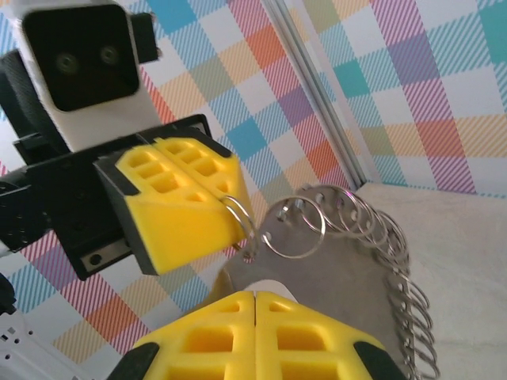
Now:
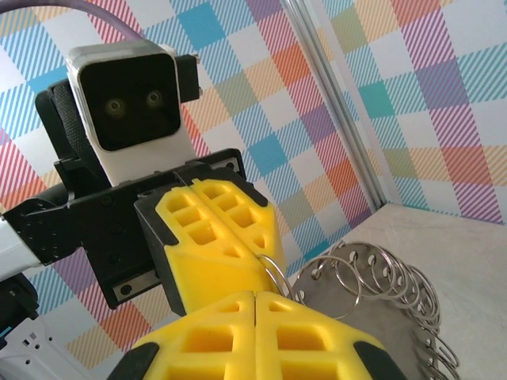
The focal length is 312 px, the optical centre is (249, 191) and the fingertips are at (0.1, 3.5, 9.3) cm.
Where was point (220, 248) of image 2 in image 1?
[182, 194]
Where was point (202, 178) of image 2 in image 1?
[165, 137]
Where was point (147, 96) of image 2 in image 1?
[101, 53]
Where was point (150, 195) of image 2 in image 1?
[111, 155]
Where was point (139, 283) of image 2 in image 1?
[108, 253]
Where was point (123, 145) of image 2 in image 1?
[80, 105]
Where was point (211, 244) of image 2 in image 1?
[174, 192]
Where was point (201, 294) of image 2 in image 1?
[167, 245]
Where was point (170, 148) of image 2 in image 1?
[131, 111]
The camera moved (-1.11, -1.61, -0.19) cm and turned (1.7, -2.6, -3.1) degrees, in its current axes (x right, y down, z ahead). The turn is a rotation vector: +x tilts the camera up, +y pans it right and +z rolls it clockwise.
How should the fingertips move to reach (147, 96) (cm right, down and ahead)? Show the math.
In image 1: (101, 53)
Lens distortion: small
Without the rotation = (101, 53) rotated by (-1.7, 2.6, 3.1) degrees = (127, 59)
Shift in y = 59 - 96 = -37 px
Pixels from centre = 59 - 191 = -132 px
Depth = (focal length * move down - pixels from centre * move ahead) / shift = (312 * (-1.61) - (-132) * (-0.19)) / (-37) = (-502.32 - 25.08) / (-37) = -527.4 / (-37) = 14.3 cm
Right of the camera = (x - centre x) * depth / focal length = (147 - 249) * 14.3 / 312 = -4.7 cm
Down from the camera = (y - centre y) * depth / focal length = (96 - 191) * 14.3 / 312 = -4.4 cm
From the fingertips = (right, down, depth) - fingertips = (-4.7, -4.4, 14.3) - (0.1, 3.5, 9.3) = (-4.8, -7.9, 5.0) cm
Between the fingers? no
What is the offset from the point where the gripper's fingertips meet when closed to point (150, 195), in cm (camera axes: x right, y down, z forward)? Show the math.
In image 1: (111, 155)
Lens distortion: small
Without the rotation = (111, 155) rotated by (-1.7, 2.6, 3.1) degrees = (130, 158)
Shift in y = 158 - 195 = -37 px
Pixels from centre = 158 - 191 = -33 px
Depth = (focal length * move down - pixels from centre * move ahead) / shift = (312 * (-1.61) - (-33) * (-0.19)) / (-37) = (-502.32 - 6.27) / (-37) = -508.59 / (-37) = 13.7 cm
Right of the camera = (x - centre x) * depth / focal length = (150 - 249) * 13.7 / 312 = -4.3 cm
Down from the camera = (y - centre y) * depth / focal length = (195 - 191) * 13.7 / 312 = 0.2 cm
From the fingertips = (right, down, depth) - fingertips = (-4.3, 0.2, 13.7) - (0.1, 3.5, 9.3) = (-4.4, -3.3, 4.4) cm
Between the fingers? no
